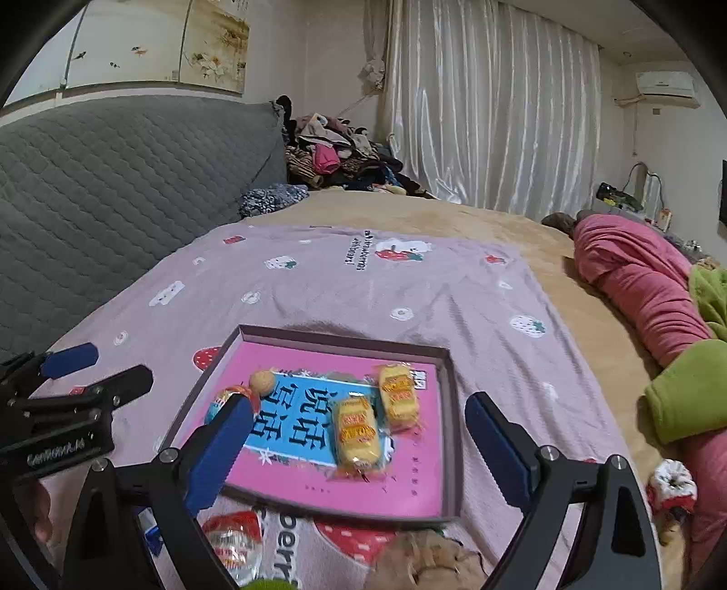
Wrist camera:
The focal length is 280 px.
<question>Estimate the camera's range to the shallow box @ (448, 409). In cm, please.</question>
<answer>about 30.3 cm</answer>
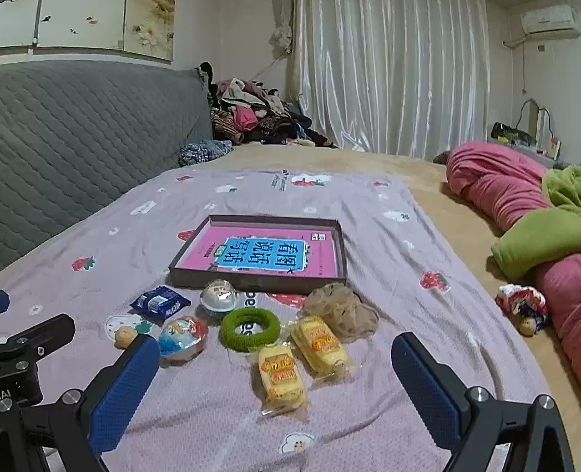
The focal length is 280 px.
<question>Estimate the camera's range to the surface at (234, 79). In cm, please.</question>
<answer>about 200.6 cm</answer>
